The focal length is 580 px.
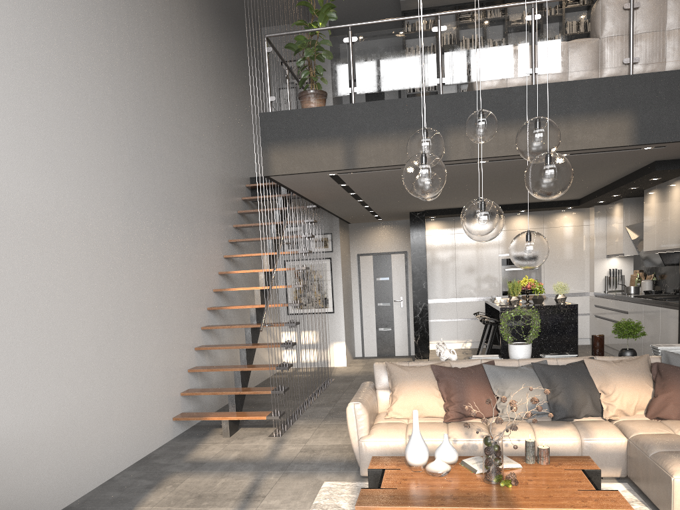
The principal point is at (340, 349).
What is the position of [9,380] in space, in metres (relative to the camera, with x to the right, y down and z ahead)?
(-2.21, 0.21, 3.88)

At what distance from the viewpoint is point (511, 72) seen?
5321mm

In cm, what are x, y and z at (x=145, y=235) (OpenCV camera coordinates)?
(-193, -113, 576)

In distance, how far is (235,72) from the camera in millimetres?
8608

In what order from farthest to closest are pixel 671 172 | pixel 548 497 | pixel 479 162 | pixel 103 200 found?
pixel 671 172 → pixel 479 162 → pixel 103 200 → pixel 548 497

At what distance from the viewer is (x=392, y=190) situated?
716 cm

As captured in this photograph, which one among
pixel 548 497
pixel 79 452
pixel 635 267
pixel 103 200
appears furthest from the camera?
pixel 635 267

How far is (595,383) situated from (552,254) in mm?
5612

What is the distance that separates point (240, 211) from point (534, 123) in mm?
5949

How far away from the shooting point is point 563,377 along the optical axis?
478 cm

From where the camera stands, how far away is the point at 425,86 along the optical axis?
546cm

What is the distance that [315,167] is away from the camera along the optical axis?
5.64 metres

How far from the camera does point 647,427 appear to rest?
4332 mm

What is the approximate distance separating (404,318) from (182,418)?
20.3ft

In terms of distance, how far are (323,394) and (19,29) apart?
17.7ft

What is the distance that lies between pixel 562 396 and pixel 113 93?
4743 mm

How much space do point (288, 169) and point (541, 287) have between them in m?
3.47

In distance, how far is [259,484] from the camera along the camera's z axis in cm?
468

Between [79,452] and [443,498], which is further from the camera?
[79,452]

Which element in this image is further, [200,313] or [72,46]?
[200,313]

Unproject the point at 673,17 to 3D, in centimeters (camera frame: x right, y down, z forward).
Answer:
(290, -289, 506)

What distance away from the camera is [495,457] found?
3417 millimetres

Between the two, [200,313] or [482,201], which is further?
[200,313]
